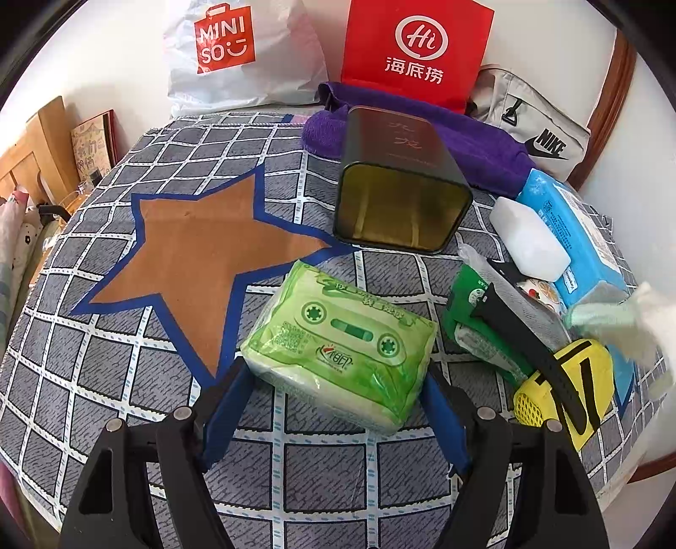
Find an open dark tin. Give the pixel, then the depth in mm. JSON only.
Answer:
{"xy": [401, 186], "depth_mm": 133}

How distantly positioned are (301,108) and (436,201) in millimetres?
304

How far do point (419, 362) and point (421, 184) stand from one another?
0.095 metres

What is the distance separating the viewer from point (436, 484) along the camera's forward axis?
9.5cm

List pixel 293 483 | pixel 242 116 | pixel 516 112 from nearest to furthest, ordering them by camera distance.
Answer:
pixel 293 483
pixel 242 116
pixel 516 112

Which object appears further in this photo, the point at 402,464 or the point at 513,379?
the point at 513,379

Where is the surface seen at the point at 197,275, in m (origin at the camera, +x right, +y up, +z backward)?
(-0.083, 0.011, -0.142)

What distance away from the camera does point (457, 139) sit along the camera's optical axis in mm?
319

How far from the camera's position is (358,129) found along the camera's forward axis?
152mm

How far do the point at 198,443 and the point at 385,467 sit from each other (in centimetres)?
8.4

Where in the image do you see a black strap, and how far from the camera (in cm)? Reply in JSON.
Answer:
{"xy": [519, 334], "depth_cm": 11.4}

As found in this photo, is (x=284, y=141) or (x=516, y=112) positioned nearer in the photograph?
(x=284, y=141)

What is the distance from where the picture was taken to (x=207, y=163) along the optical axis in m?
0.212

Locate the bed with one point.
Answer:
(84, 338)

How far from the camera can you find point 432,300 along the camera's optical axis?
153 millimetres

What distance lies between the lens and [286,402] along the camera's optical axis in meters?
0.112

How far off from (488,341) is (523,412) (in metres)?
0.053

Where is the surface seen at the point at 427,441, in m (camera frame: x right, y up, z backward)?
(0.046, -0.073, -0.108)

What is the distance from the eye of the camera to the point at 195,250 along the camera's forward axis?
152 mm

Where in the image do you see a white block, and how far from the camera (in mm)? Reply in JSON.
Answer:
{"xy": [532, 237], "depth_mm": 157}

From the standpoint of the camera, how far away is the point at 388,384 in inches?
3.64

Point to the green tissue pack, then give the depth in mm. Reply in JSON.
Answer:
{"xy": [342, 342], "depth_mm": 97}

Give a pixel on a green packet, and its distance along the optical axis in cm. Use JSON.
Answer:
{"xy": [477, 321], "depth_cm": 11.5}
